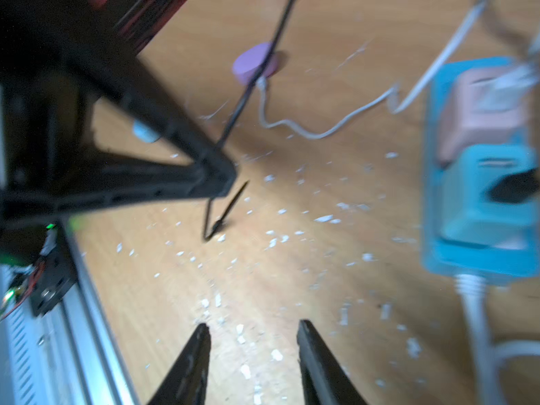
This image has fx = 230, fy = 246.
Input: find the forward offset of the teal charger at (481, 221) from the fingertips along the tool axis
(Unit: inches) Format: JSON
Output: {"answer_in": 1.4}
Input: how much further does the gripper need to advance to be level with the blue power strip at (504, 267)
(Unit: inches) Format: JSON
Output: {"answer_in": 1.6}
Input: Move the end effector until it points at the teal charger at (481, 221) — how far in each direction, sideways and vertical in inches? Format: JSON Positive means right and up.
Output: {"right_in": 4.5, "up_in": 1.2}
